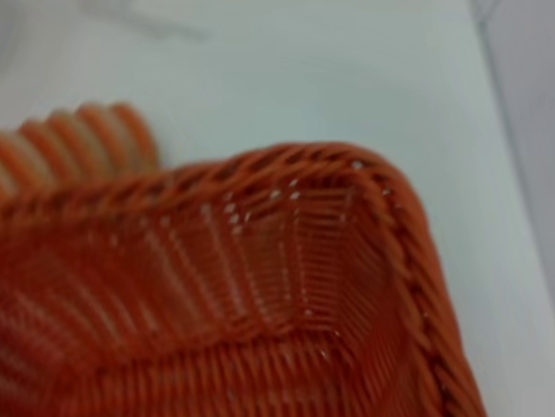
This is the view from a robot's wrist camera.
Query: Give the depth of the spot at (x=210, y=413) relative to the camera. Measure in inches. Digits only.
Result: 11.4
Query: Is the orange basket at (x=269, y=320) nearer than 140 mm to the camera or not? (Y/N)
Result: N.
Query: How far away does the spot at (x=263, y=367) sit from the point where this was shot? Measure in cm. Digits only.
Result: 30.7
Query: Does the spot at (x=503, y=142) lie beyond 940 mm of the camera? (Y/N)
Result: N.
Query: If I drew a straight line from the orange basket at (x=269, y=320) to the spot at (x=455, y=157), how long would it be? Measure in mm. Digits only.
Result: 204
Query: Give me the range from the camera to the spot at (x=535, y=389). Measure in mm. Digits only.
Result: 344
